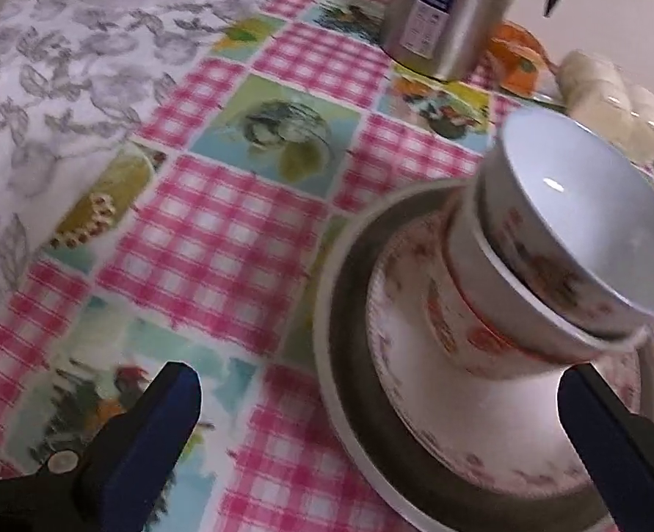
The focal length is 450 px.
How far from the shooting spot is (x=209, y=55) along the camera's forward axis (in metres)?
0.396

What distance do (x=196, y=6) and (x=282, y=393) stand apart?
0.439m

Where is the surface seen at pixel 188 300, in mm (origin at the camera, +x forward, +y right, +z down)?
(265, -85, 21)

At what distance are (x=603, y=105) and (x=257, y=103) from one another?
372 millimetres

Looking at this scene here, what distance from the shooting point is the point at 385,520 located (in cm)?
21.3

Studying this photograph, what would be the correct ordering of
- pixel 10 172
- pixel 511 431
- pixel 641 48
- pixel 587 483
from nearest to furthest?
1. pixel 587 483
2. pixel 511 431
3. pixel 10 172
4. pixel 641 48

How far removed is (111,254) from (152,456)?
0.216 m

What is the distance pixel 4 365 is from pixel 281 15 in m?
0.448

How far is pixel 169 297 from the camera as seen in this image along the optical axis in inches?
10.38

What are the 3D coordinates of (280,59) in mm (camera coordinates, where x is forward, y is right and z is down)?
(408, -49, -201)

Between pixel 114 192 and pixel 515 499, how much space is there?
310 millimetres

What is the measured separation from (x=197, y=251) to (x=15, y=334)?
133mm

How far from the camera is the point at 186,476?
20.5 cm

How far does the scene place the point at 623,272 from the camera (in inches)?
7.17

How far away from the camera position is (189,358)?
0.810 feet

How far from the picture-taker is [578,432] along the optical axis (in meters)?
0.092

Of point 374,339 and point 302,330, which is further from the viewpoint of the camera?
point 302,330

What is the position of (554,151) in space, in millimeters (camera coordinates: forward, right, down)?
(191, 108, -54)

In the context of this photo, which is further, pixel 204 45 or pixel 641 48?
pixel 641 48

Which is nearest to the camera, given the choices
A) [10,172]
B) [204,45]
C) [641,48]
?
[10,172]

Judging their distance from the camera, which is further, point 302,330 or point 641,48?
point 641,48

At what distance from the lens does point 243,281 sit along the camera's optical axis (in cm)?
28.0

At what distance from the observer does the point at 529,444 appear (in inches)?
8.51
